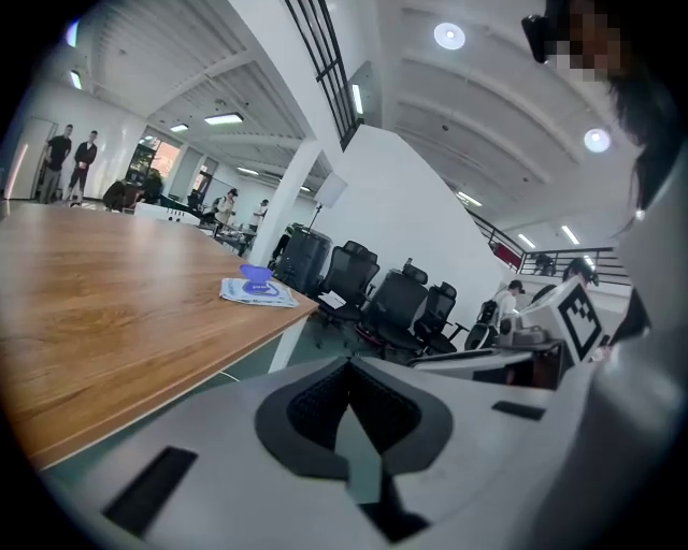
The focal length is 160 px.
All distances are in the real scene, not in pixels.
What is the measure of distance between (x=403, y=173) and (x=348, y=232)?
1588 mm

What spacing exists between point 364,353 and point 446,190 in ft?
10.529

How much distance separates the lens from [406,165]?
8.879 ft

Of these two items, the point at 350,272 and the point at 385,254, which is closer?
the point at 350,272

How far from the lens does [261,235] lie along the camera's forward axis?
2250 mm

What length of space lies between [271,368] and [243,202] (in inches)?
237.00

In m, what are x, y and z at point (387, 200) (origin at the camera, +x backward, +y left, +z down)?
(-2.788, -0.754, -1.395)

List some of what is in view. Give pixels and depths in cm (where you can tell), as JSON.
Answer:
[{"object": "wipes pack", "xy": [258, 290], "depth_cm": 43.3}, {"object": "wooden worktop", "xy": [106, 322]}]

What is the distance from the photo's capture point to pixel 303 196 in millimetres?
4928

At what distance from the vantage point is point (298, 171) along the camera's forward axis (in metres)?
2.110

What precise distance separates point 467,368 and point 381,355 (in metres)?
1.872

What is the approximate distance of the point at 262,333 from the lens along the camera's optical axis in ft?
1.073

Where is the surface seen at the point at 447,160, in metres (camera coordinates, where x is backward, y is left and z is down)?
(-4.621, -3.682, -4.213)

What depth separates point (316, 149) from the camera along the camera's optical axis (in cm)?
212.9

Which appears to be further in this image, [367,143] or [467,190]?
[467,190]

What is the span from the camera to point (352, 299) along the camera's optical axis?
204.3cm

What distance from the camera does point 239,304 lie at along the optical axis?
37.5 centimetres
